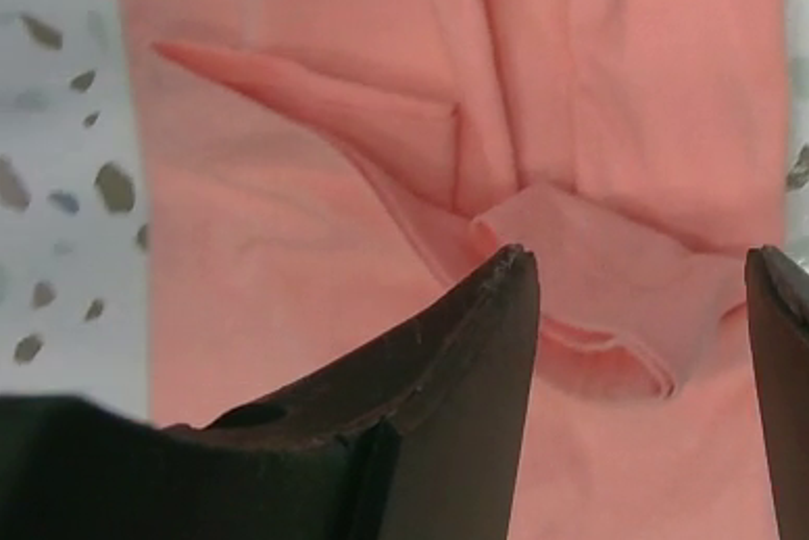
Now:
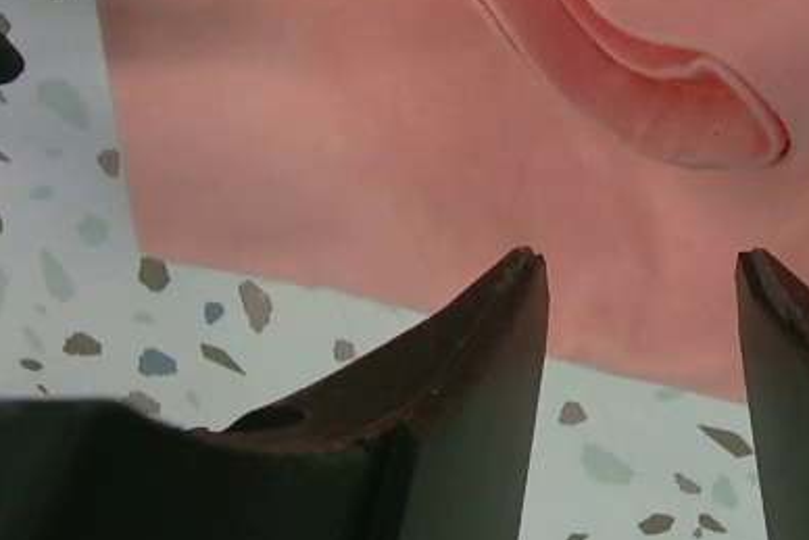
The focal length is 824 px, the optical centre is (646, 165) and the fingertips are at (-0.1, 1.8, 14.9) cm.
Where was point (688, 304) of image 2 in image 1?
[617, 516]
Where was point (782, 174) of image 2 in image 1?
[672, 408]
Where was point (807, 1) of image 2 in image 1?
[677, 295]
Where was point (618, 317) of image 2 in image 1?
[562, 535]
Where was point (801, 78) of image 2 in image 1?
[679, 344]
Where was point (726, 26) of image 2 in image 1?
[629, 313]
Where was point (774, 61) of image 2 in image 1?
[662, 334]
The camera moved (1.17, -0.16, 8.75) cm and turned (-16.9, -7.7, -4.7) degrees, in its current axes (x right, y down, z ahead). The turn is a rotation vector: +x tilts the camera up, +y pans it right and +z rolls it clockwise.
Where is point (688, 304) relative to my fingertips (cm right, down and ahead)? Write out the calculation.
Same point in image 1: (617, 516)
Lens distortion: small
With the camera's turn undone = (617, 516) rotated by (16.9, 7.7, 4.7) degrees = (710, 256)
Parallax in y = 256 - 304 = -48 px
Pixels from centre = 256 - 165 = 91 px
Depth = (focal length * move down - pixels from centre * move ahead) / parallax = (824 * (-0.16) - 91 * 8.75) / (-48) = (-131.84 - 796.25) / (-48) = -928.09 / (-48) = 19.3 cm
Right of the camera = (x - centre x) * depth / focal length = (688 - 646) * 19.3 / 824 = 1.0 cm
Down from the camera = (y - centre y) * depth / focal length = (304 - 165) * 19.3 / 824 = 3.3 cm
From the fingertips = (right, down, depth) - fingertips = (1.0, 3.3, 19.3) - (-0.1, 1.8, 14.9) = (1.1, 1.5, 4.4) cm
If I closed now, would that point be between the fingertips? no
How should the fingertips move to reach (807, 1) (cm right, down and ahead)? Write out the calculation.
Same point in image 1: (677, 295)
Lens distortion: small
With the camera's turn undone = (677, 295) rotated by (16.9, 7.7, 4.7) degrees = (789, 57)
Parallax in y = 57 - 1 = 56 px
Pixels from centre = 57 - 165 = -108 px
Depth = (focal length * move down - pixels from centre * move ahead) / parallax = (824 * (-0.16) - (-108) * 8.75) / 56 = (-131.84 - (-945)) / 56 = 813.16 / 56 = 14.5 cm
Right of the camera = (x - centre x) * depth / focal length = (807 - 646) * 14.5 / 824 = 2.8 cm
Down from the camera = (y - centre y) * depth / focal length = (1 - 165) * 14.5 / 824 = -2.9 cm
From the fingertips = (right, down, depth) - fingertips = (2.8, -2.9, 14.5) - (-0.1, 1.8, 14.9) = (2.9, -4.7, -0.4) cm
If I closed now, would that point be between the fingertips? no
